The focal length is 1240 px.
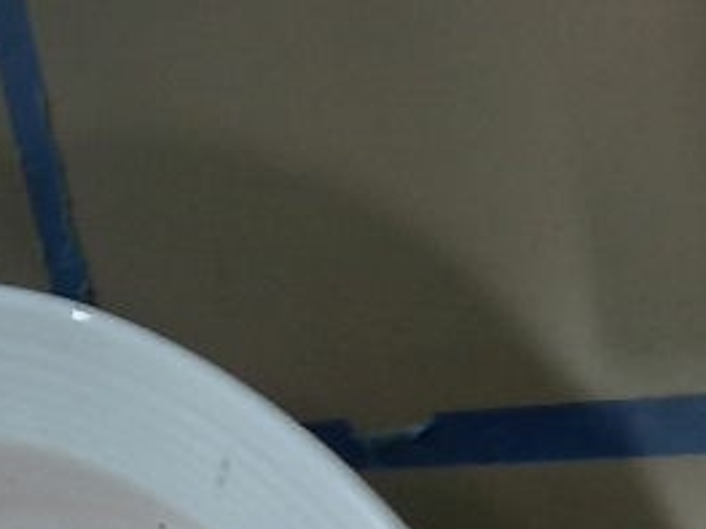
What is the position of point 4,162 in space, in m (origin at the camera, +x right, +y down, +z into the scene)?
(-0.068, -0.020, 0.243)

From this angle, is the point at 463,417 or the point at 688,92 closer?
the point at 688,92

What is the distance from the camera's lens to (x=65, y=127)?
9.24 inches

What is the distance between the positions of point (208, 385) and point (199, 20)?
0.066 m

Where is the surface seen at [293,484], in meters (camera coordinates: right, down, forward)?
(-0.009, 0.034, 0.188)

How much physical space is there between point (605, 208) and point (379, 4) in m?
0.049

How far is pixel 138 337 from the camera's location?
195mm

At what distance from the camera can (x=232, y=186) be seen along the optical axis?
0.726 ft

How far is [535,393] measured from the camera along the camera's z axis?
0.203 meters

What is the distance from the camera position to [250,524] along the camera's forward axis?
0.645ft

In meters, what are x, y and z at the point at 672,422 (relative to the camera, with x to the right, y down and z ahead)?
(0.050, 0.025, 0.195)

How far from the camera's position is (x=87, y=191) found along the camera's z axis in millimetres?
235

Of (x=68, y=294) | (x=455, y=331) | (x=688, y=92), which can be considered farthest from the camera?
(x=68, y=294)

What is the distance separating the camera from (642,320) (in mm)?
194

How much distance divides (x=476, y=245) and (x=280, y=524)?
5.5cm

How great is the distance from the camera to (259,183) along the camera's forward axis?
219mm

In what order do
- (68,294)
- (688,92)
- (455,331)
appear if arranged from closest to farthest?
(688,92) → (455,331) → (68,294)

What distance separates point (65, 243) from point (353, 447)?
0.227 feet

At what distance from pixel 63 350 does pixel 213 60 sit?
0.185 feet

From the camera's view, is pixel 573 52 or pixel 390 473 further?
pixel 390 473

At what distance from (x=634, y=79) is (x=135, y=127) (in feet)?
0.297

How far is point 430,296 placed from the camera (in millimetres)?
209
